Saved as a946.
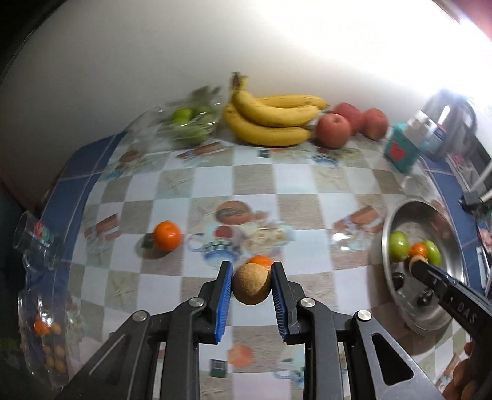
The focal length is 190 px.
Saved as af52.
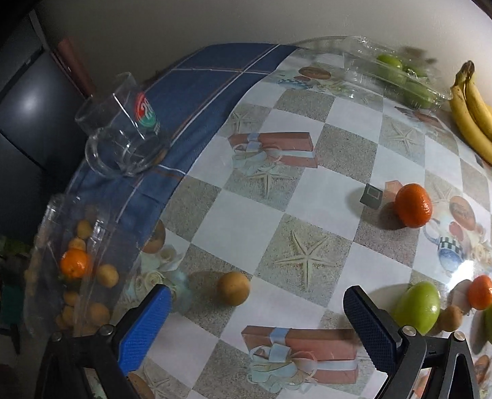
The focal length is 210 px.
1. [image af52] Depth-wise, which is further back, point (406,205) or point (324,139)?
point (324,139)
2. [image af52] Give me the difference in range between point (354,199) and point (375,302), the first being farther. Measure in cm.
4.5cm
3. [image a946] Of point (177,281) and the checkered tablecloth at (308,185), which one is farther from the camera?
the checkered tablecloth at (308,185)
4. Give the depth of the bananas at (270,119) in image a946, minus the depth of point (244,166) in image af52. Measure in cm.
9.2cm
